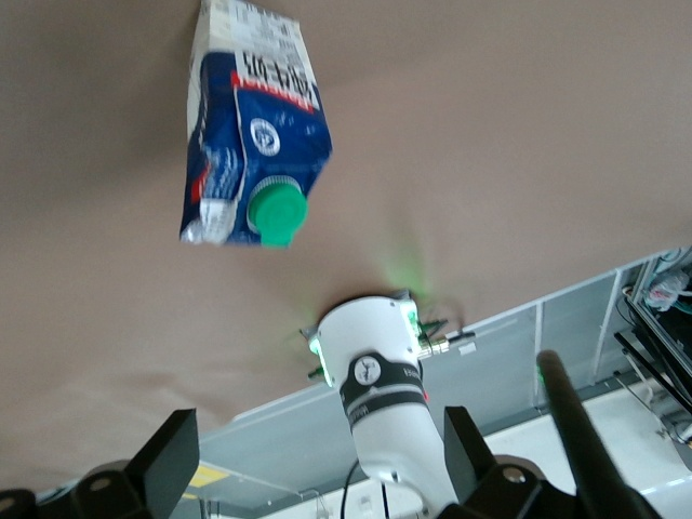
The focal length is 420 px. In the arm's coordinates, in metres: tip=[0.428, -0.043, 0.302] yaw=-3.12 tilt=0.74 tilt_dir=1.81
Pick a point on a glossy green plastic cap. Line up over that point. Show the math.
Glossy green plastic cap: pixel (277, 212)
Where the gripper would land: (289, 233)
Offset right in the picture ≈ -0.004 m
Offset up in the picture ≈ 0.016 m
Picture right, in the arm's axes = (cos(yaw), sin(yaw)) = (cos(-3.12), sin(-3.12)) = (-1.000, -0.022)
Picture up, in the arm's axes = (-sin(yaw), cos(yaw)) = (0.022, -1.000)
Move = offset right × picture right + offset up × picture up = -0.004 × (-1.000, -0.022) + 0.016 × (0.022, -1.000) = (0.004, -0.016) m
Goal = tip + move = (0.428, -0.043) + (0.004, -0.016) = (0.432, -0.059) m
Distance to move = √(0.004² + (-0.016)²) = 0.016 m
Already lined up (within 0.02 m)? 0.016 < 0.02, so yes
